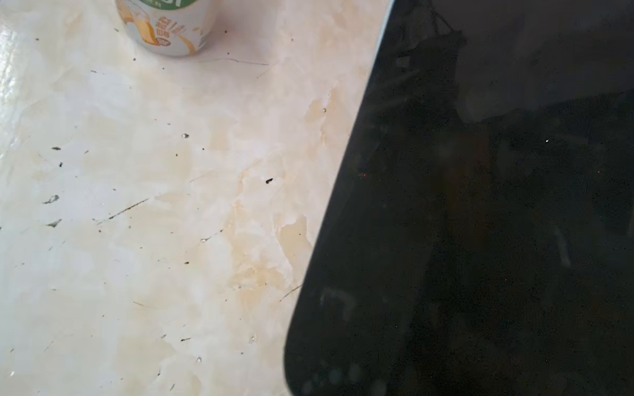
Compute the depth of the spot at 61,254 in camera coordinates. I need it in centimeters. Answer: About 24.5 centimeters
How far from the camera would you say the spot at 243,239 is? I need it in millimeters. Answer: About 292 millimeters
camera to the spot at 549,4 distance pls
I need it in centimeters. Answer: About 6.5 centimeters
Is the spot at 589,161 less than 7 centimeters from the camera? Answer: Yes
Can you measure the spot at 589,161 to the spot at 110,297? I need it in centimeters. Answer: About 27.5 centimeters
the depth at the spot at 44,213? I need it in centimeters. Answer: About 24.4 centimeters
